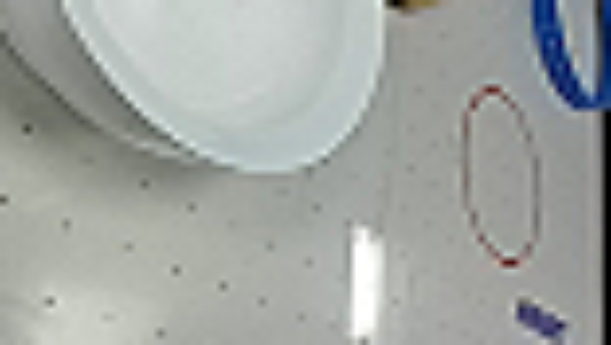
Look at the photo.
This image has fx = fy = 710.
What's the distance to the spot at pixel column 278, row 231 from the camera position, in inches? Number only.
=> 12.4
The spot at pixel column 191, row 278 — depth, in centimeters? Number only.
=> 27.5
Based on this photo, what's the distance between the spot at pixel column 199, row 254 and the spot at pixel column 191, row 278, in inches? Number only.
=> 0.4
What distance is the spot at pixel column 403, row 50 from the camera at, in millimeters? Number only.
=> 415
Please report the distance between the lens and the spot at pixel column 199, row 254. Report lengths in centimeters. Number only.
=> 27.9
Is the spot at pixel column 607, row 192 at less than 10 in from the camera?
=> no
